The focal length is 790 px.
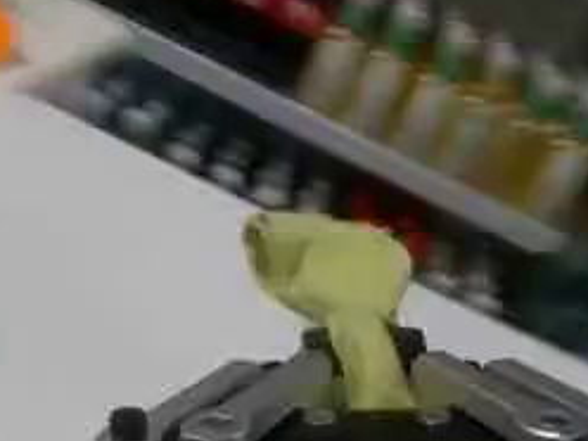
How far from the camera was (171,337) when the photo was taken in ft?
1.456

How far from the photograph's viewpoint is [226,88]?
1.141 metres

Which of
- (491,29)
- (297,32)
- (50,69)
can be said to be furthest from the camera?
(491,29)

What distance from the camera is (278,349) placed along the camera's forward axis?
1.572 ft

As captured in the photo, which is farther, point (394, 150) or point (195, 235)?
point (394, 150)

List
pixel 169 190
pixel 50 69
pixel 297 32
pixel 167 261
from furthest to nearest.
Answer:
pixel 297 32, pixel 50 69, pixel 169 190, pixel 167 261

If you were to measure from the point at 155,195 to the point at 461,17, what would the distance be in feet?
2.573

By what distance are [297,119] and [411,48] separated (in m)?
0.192

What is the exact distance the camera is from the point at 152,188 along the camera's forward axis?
57.9 centimetres

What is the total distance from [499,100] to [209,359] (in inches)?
31.31

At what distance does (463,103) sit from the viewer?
111.0 cm

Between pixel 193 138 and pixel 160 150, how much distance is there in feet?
0.246

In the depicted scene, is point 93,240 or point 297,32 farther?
point 297,32

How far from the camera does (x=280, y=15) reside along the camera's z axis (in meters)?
1.088

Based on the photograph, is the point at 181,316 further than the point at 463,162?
No

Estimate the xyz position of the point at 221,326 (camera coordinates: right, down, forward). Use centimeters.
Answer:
(-4.2, 6.1, 47.3)

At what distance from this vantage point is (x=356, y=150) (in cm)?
112.0

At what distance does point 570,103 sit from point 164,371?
89.0cm

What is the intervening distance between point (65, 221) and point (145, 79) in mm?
862

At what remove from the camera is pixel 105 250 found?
486 millimetres

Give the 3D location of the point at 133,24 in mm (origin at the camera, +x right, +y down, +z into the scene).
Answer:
(-225, -277, 1091)

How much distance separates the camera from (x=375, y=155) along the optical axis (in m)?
1.118

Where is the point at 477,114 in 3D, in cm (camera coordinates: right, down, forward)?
(26.4, -15.2, 110.8)
